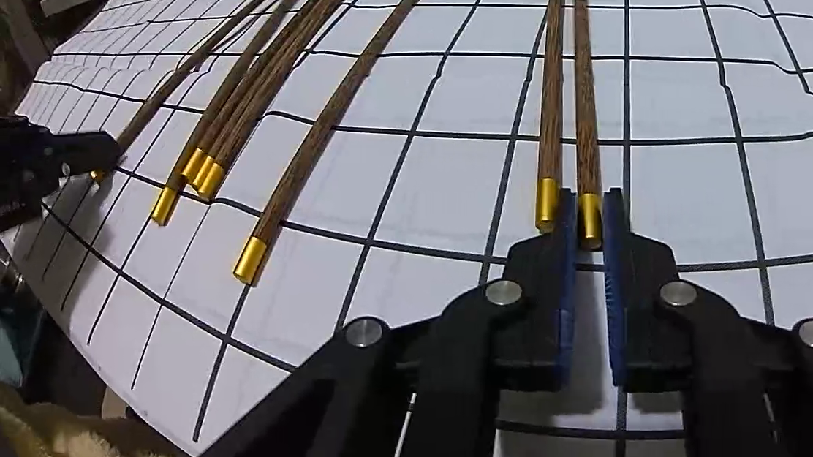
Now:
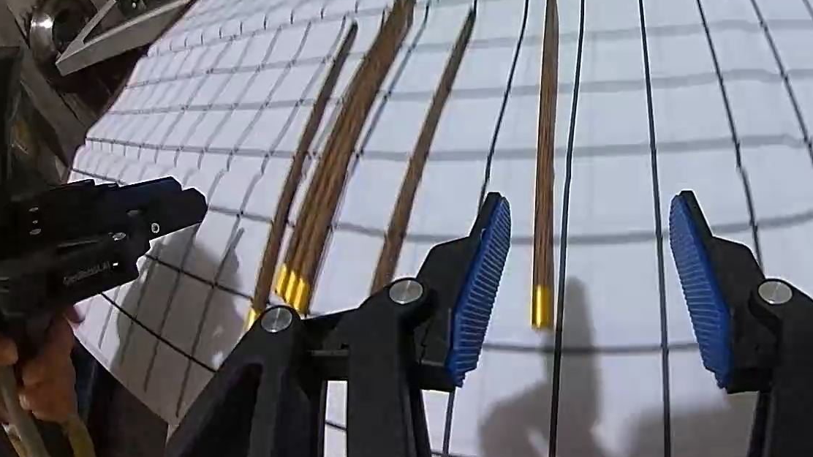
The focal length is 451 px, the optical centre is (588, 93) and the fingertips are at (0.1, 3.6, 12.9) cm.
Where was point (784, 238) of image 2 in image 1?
[776, 153]
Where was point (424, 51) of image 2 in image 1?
out of view
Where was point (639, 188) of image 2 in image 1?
[608, 95]
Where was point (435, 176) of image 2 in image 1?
[381, 74]
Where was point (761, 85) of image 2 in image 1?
[749, 19]
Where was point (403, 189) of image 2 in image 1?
[344, 82]
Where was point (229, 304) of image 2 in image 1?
[141, 191]
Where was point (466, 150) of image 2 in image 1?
[421, 52]
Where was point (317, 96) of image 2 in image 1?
[278, 6]
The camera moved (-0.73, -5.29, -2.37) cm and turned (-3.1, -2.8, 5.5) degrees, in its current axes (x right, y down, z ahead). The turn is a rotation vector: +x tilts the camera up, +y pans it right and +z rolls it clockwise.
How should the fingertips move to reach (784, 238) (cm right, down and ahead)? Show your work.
In image 1: (776, 153)
Lens distortion: too large to triangulate
Depth by eye ≈ 16.9 cm
Right of the camera ≈ 8.2 cm
Down from the camera ≈ 6.0 cm
From the fingertips = (right, down, depth) − fingertips = (8.2, 6.0, 16.9) − (0.1, 3.6, 12.9) = (8.1, 2.4, 4.0) cm
Between the fingers? no
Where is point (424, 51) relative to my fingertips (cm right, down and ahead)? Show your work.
In image 1: out of view, so can't triangulate
Depth by eye ≈ 29.3 cm
Right of the camera ≈ -11.2 cm
Down from the camera ≈ -2.9 cm
From the fingertips = (right, down, depth) − fingertips = (-11.2, -2.9, 29.3) − (0.1, 3.6, 12.9) = (-11.3, -6.5, 16.4) cm
Between the fingers? no
